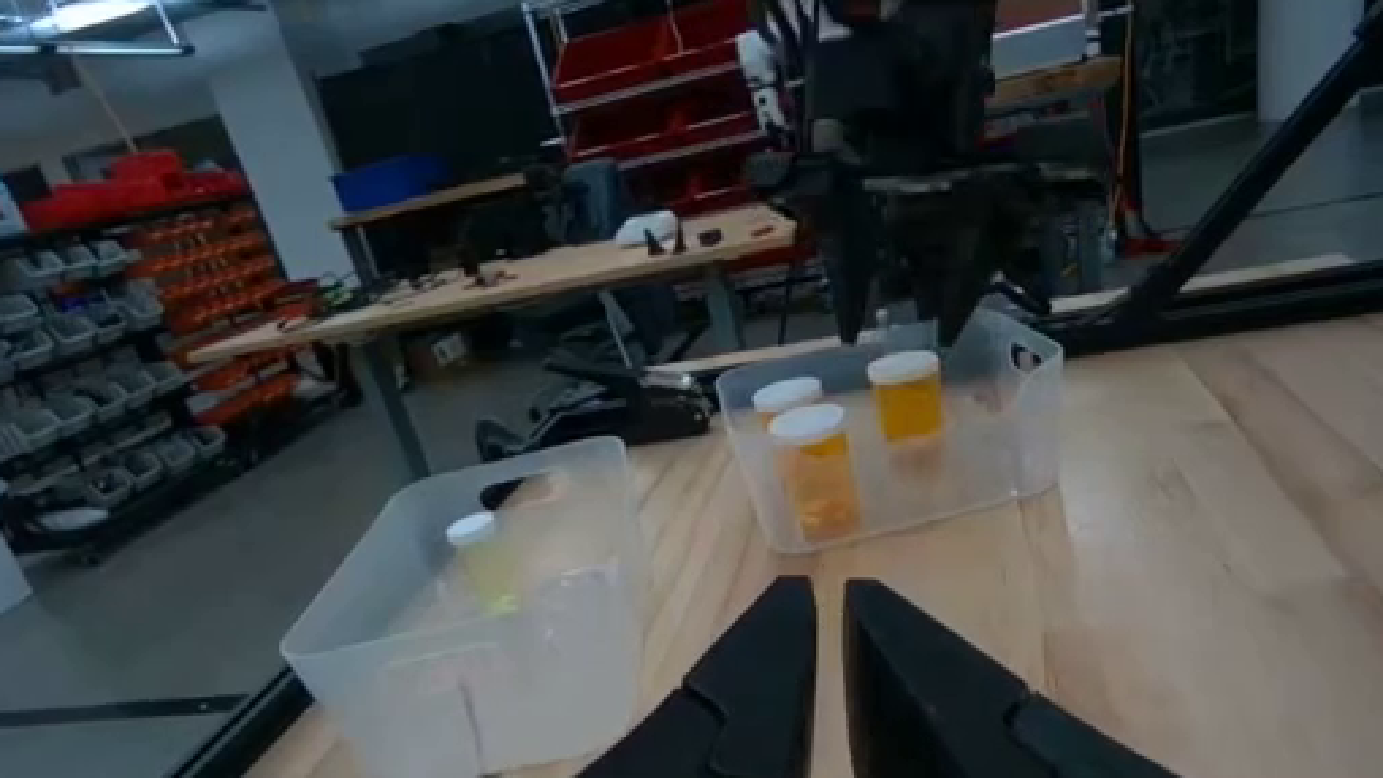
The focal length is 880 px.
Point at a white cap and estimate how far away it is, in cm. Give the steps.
Position in the image: (814, 424)
Endpoints: (771, 433), (845, 418)
Apparent size = √((845 − 771)² + (433 − 418)²) = 76 px
Real size ≈ 4.4 cm
Depth = focal length × real size / apparent size = 880 × 4.4 / 76 = 50.9 cm
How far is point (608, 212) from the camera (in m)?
3.169
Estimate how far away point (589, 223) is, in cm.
319.0
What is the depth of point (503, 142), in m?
4.566
